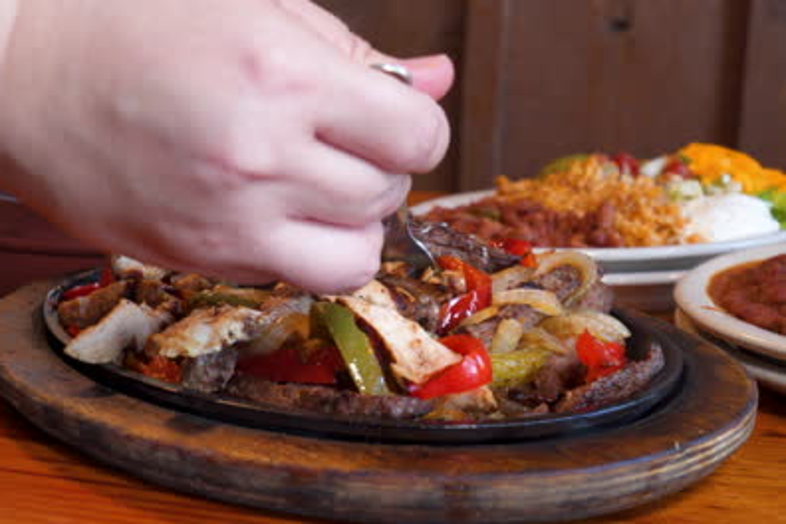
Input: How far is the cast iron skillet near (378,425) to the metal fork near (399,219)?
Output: 16.7 centimetres.
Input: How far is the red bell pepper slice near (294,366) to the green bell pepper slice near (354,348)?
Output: 2.7 centimetres.
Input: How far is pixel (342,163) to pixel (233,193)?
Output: 3.6 centimetres.
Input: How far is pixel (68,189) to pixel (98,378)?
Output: 18.4 centimetres.
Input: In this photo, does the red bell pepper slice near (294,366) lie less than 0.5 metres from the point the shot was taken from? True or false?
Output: False.
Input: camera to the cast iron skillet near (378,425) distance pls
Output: 57.3 centimetres.
